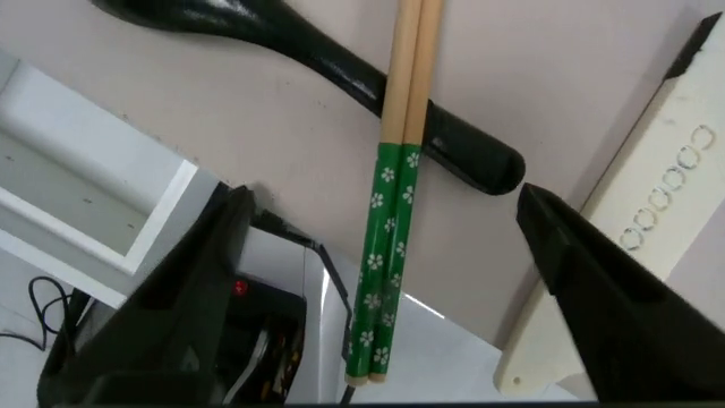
which is nearer, pixel (289, 280) or the glossy black spoon at (339, 68)
Answer in a sentence.
Answer: Checking pixel (289, 280) against the glossy black spoon at (339, 68), the one with less depth is the glossy black spoon at (339, 68).
which is nearer, pixel (327, 358) or pixel (468, 41)
Answer in a sentence.
Answer: Checking pixel (327, 358) against pixel (468, 41), the one with less depth is pixel (468, 41).
which is nearer, pixel (344, 294) or pixel (341, 198)
Answer in a sentence.
Answer: Checking pixel (344, 294) against pixel (341, 198), the one with less depth is pixel (341, 198).
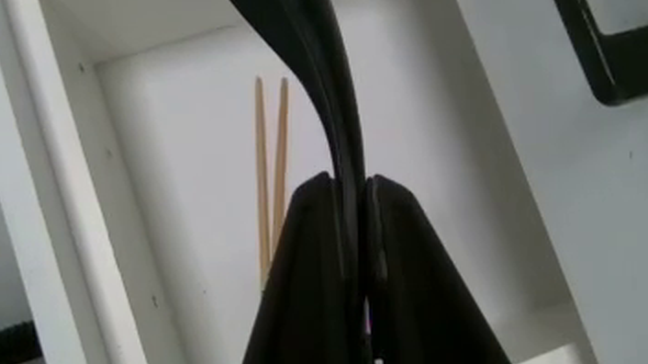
which is nearer, pixel (456, 208) or pixel (630, 357)
Answer in a sentence.
Answer: Checking pixel (456, 208) against pixel (630, 357), the one with less depth is pixel (630, 357).
which is nearer, the open white drawer at (463, 193) or pixel (623, 306)
Answer in a sentence.
Answer: Checking the open white drawer at (463, 193) against pixel (623, 306), the one with less depth is pixel (623, 306).
which is nearer, pixel (138, 170) or pixel (579, 140)
Answer in a sentence.
Answer: Checking pixel (138, 170) against pixel (579, 140), the one with less depth is pixel (579, 140).
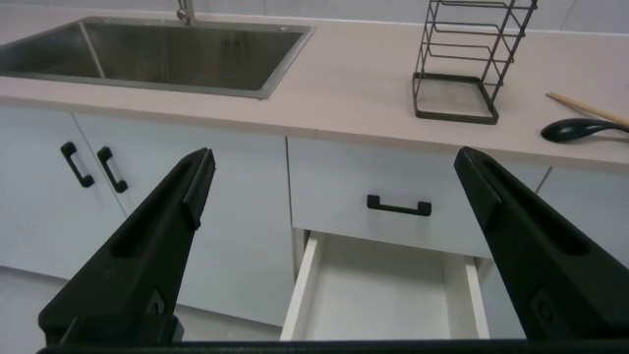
which is nearer, pixel (208, 42) or the open drawer at (383, 295)
Answer in a sentence.
Answer: Checking pixel (208, 42) against the open drawer at (383, 295), the one with less depth is the open drawer at (383, 295).
which is nearer, pixel (600, 319) or pixel (85, 142)
Answer in a sentence.
Answer: Checking pixel (600, 319) against pixel (85, 142), the one with less depth is pixel (600, 319).
which is nearer, pixel (58, 164) or pixel (580, 220)
Answer in a sentence.
Answer: Checking pixel (58, 164) against pixel (580, 220), the one with less depth is pixel (580, 220).
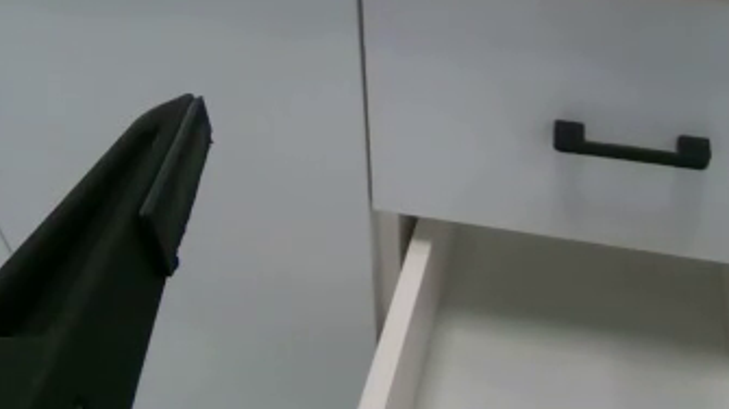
which is nearer, the open drawer at (603, 355) or pixel (408, 203)
Answer in a sentence.
Answer: Checking the open drawer at (603, 355) against pixel (408, 203), the one with less depth is pixel (408, 203).
which is nearer, pixel (453, 118) or pixel (107, 201)
Answer in a sentence.
Answer: Checking pixel (453, 118) against pixel (107, 201), the one with less depth is pixel (107, 201).
which is nearer, pixel (240, 203) or pixel (558, 105)
Answer in a sentence.
Answer: Checking pixel (240, 203) against pixel (558, 105), the one with less depth is pixel (558, 105).
